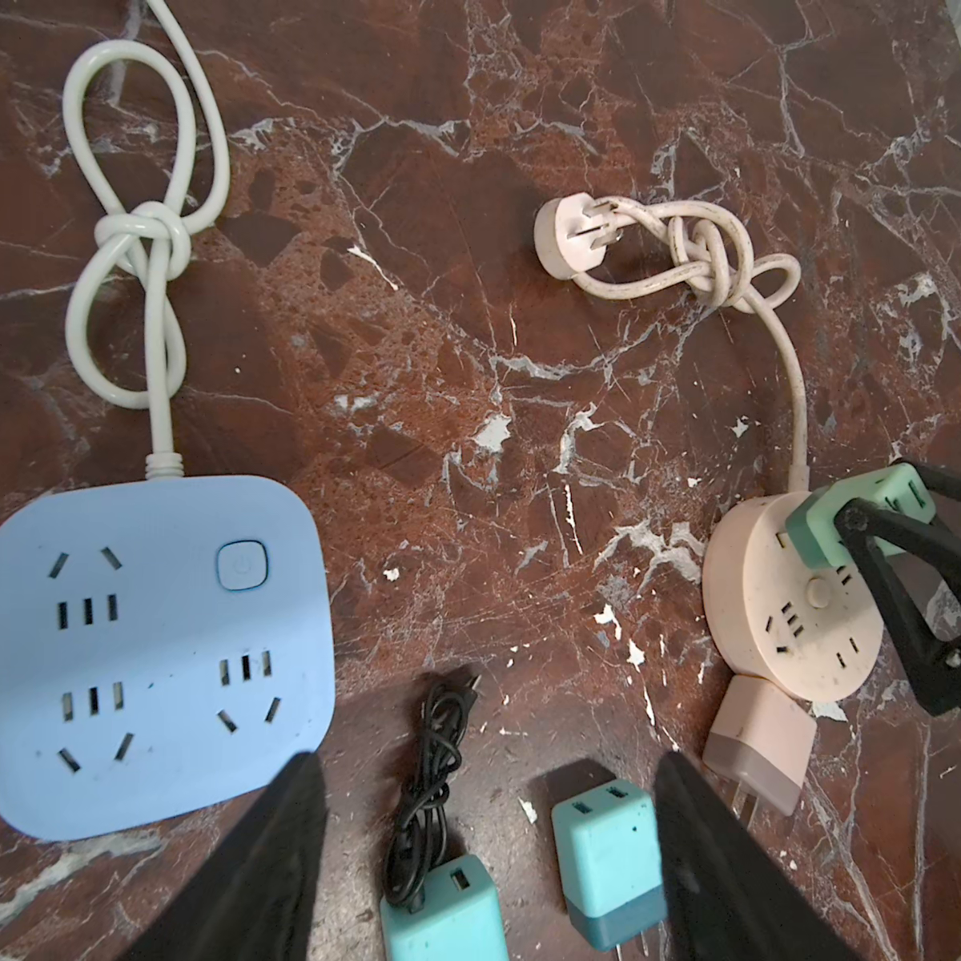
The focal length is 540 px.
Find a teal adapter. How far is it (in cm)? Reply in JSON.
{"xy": [457, 926], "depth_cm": 19.0}
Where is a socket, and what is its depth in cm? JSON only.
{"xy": [794, 618], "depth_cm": 27.1}
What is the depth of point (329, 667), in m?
0.188
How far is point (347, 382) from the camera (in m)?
0.237
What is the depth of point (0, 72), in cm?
20.8
